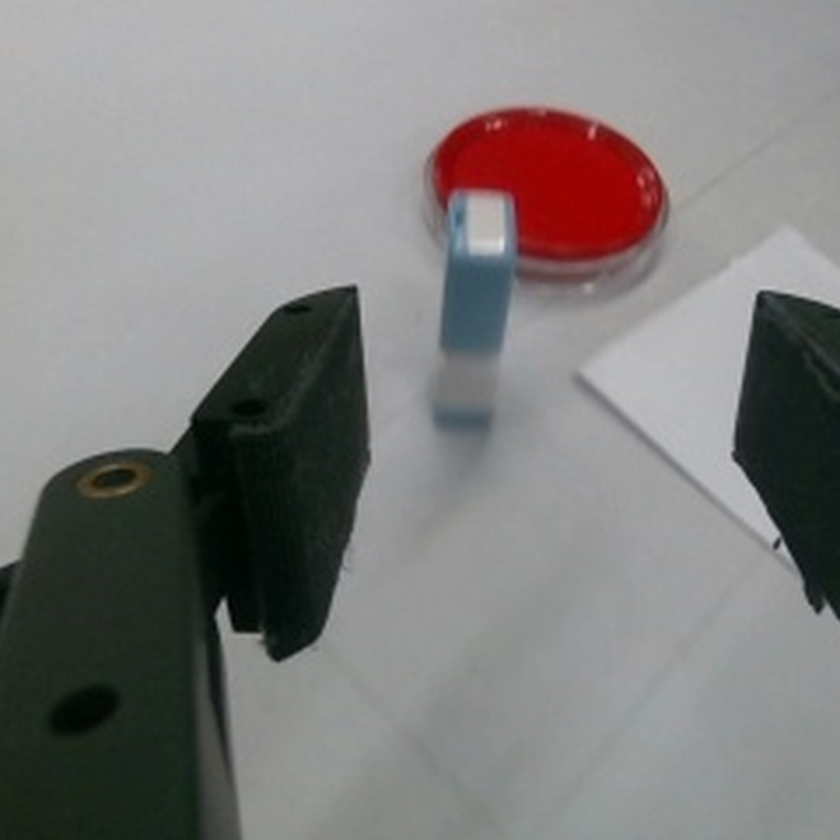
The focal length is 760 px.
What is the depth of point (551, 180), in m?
0.246
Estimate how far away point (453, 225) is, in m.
0.162
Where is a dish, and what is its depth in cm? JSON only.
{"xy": [551, 173], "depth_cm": 24.8}
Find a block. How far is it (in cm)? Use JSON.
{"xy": [474, 299], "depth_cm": 16.6}
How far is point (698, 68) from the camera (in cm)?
32.5
